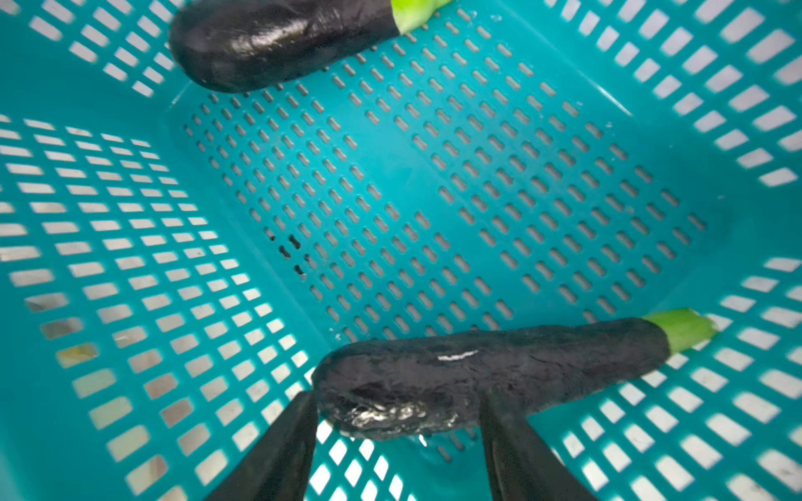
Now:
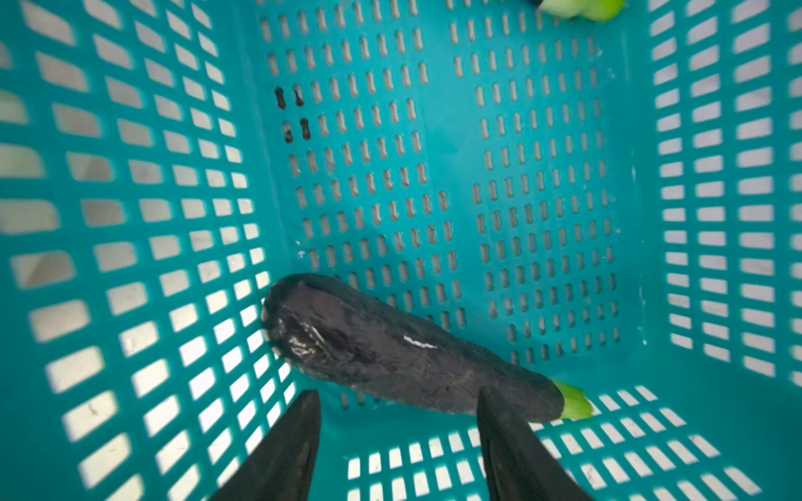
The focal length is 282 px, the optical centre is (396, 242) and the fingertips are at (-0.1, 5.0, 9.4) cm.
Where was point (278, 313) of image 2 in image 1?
[320, 395]
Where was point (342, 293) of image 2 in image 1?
[365, 349]
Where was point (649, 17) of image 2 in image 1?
out of view
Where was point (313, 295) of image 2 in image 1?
[340, 363]
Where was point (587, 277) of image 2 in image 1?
[610, 189]
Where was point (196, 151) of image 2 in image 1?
[219, 308]
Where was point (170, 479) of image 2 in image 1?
out of view
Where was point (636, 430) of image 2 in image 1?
[790, 317]
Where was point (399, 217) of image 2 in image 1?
[394, 257]
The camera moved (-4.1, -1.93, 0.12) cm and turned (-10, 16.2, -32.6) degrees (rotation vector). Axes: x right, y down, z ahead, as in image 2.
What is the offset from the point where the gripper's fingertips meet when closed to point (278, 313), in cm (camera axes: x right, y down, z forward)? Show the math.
In image 1: (320, 395)
Lens distortion: small
Corrected for the turn = (320, 395) rotated by (10, -16.2, 32.6) degrees = (169, 265)
Disparity in x = 169 − 278 = -109 px
Pixels from centre = 169 − 396 = -227 px
Depth = (focal length × move right − pixels from centre × move ahead) ÷ disparity = (282 × (-4.1) − (-227) × 0.12) ÷ (-109) = (-1156.2 − (-27.24)) ÷ (-109) = -1128.96 ÷ (-109) = 10.4 cm
Right of the camera = (x − centre x) × depth ÷ focal length = (278 − 396) × 10.4 ÷ 282 = -4.4 cm
Down from the camera = (y − centre y) × depth ÷ focal length = (313 − 242) × 10.4 ÷ 282 = 2.6 cm
Offset = (right, down, depth) − fingertips = (-4.4, 2.6, 10.4) − (-0.1, 5.0, 9.4) = (-4.3, -2.4, 1.0) cm
Between the fingers? no
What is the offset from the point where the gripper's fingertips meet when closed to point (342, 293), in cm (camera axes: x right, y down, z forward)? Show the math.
In image 1: (365, 349)
Lens distortion: small
Corrected for the turn = (365, 349) rotated by (10, -16.2, 32.6) degrees = (243, 248)
Disparity in x = 243 − 342 = -99 px
Pixels from centre = 243 − 396 = -153 px
Depth = (focal length × move right − pixels from centre × move ahead) ÷ disparity = (282 × (-4.1) − (-153) × 0.12) ÷ (-99) = (-1156.2 − (-18.36)) ÷ (-99) = -1137.84 ÷ (-99) = 11.5 cm
Right of the camera = (x − centre x) × depth ÷ focal length = (342 − 396) × 11.5 ÷ 282 = -2.2 cm
Down from the camera = (y − centre y) × depth ÷ focal length = (293 − 242) × 11.5 ÷ 282 = 2.1 cm
Offset = (right, down, depth) − fingertips = (-2.2, 2.1, 11.5) − (-0.1, 5.0, 9.4) = (-2.1, -2.9, 2.1) cm
Between the fingers? no
